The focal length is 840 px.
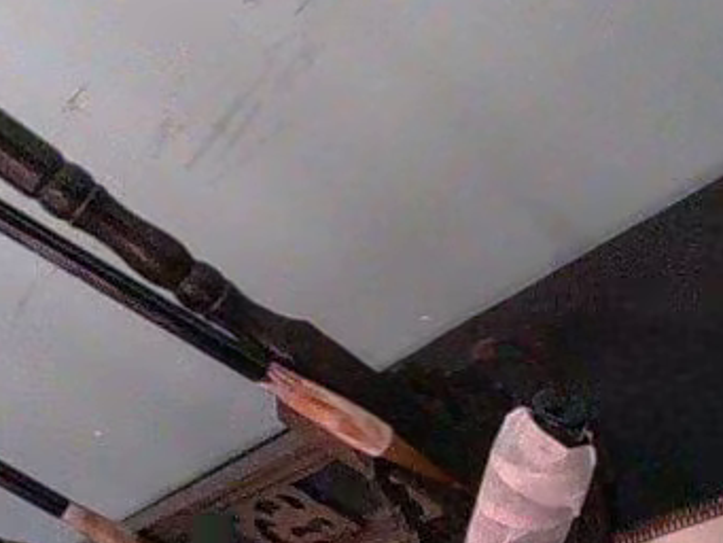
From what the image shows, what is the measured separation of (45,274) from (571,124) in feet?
1.033

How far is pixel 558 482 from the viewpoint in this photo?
0.136m

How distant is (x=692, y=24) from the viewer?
1.010 feet

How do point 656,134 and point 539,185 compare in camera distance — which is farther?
point 539,185

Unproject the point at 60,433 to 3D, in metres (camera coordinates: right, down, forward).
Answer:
(-0.230, 0.124, 0.625)

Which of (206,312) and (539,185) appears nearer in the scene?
(206,312)

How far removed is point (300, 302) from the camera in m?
0.459

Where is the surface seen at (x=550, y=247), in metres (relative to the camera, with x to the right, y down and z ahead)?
(0.088, -0.011, 0.396)

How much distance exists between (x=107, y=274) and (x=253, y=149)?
0.200 m

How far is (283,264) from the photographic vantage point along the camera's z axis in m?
0.441

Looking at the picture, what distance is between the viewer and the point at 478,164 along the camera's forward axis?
37.1 centimetres

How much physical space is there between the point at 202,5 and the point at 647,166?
19.6cm

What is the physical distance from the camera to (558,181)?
14.52 inches

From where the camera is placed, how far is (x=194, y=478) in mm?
634

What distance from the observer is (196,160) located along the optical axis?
1.312 ft

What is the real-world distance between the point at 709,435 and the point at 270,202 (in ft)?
0.746

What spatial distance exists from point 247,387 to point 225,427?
0.054 meters

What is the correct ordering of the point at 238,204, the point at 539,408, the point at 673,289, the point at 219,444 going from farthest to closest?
1. the point at 219,444
2. the point at 238,204
3. the point at 673,289
4. the point at 539,408

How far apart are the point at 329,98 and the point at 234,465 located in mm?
163

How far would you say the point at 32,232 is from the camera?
192 mm

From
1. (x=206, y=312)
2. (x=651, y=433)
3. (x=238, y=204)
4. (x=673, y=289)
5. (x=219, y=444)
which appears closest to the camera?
(x=206, y=312)

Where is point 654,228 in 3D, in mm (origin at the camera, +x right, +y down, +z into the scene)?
(123, -18, 358)

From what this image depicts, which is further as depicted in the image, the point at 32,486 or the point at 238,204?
the point at 238,204
